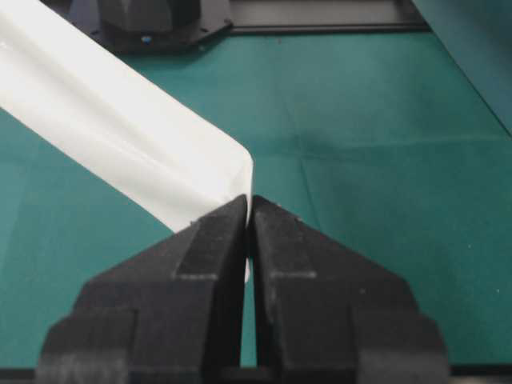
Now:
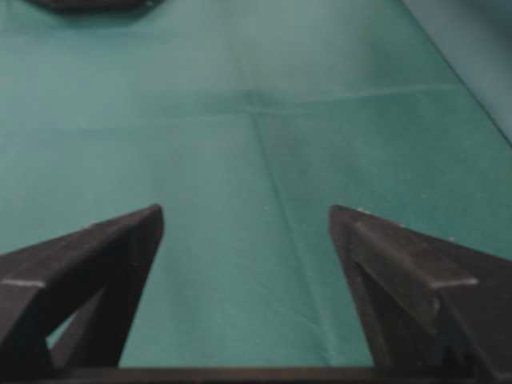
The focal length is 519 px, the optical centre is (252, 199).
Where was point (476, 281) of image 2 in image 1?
on the gripper
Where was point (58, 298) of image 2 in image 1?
on the gripper
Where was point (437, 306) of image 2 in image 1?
on the gripper
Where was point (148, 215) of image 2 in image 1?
on the gripper
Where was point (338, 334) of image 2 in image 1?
hidden
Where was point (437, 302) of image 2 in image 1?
on the gripper
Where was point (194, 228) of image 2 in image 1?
hidden
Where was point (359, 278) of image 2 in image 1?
on the gripper
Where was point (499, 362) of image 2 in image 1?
on the gripper
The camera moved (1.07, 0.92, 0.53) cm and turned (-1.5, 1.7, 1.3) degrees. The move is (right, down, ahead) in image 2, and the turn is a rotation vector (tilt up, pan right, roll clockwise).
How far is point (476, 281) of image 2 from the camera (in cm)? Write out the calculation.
Same point in image 1: it moves with the camera, so can't triangulate
Estimated depth ≈ 8.7 cm
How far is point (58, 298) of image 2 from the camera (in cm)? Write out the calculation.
Same point in image 1: it moves with the camera, so can't triangulate
Estimated depth ≈ 9.0 cm
